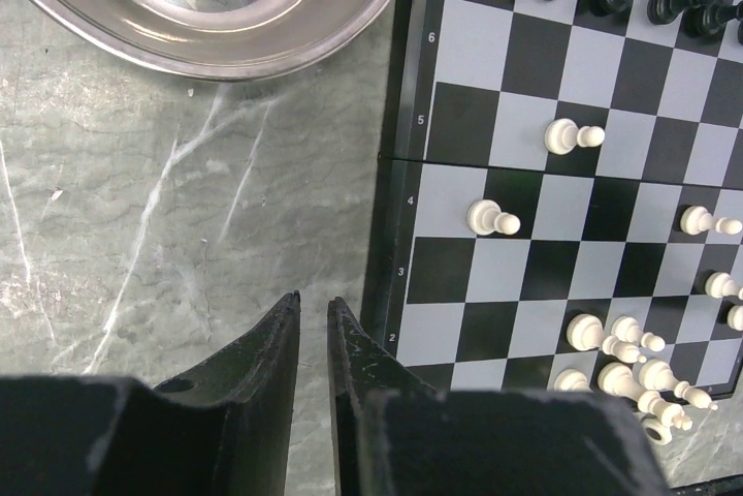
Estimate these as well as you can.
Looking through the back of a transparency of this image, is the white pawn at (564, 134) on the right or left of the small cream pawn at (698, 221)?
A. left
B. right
B. right
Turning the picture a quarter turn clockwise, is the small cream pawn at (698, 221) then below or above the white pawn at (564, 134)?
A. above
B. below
B. below
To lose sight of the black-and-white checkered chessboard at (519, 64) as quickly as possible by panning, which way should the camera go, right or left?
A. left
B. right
A. left
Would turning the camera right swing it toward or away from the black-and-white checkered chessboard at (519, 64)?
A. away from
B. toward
B. toward
